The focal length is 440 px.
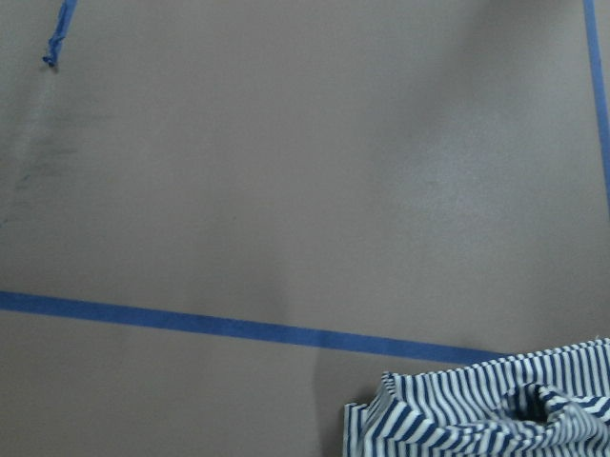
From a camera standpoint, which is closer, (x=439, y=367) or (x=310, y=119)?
(x=439, y=367)

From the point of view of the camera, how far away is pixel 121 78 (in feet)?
0.96

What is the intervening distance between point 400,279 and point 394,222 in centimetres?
3.8

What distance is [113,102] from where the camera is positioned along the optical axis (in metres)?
0.29

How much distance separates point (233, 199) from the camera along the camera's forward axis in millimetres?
279

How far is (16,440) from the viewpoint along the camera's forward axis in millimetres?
225

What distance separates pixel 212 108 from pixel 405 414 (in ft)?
0.73

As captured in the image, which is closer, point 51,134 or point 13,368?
point 13,368

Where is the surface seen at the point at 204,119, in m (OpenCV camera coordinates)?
(-0.067, -0.074, 0.293)

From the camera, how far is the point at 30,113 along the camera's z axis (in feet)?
0.91

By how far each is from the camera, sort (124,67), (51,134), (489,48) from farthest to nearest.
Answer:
(489,48) → (124,67) → (51,134)

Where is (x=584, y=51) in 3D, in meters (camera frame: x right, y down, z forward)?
(0.226, -0.145, 0.357)

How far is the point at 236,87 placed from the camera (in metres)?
0.30

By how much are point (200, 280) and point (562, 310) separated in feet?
0.76

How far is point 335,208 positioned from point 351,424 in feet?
0.42

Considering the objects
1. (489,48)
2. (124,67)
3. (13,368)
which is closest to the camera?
(13,368)

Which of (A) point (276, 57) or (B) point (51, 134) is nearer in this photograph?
(B) point (51, 134)

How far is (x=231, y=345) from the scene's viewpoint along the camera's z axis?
0.831 ft

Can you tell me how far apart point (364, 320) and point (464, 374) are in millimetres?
65

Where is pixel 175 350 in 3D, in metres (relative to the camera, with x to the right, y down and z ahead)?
(-0.073, 0.067, 0.248)

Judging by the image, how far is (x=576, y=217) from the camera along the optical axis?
1.019 feet

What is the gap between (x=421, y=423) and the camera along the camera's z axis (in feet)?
0.77

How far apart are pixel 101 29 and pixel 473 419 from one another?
34.2cm
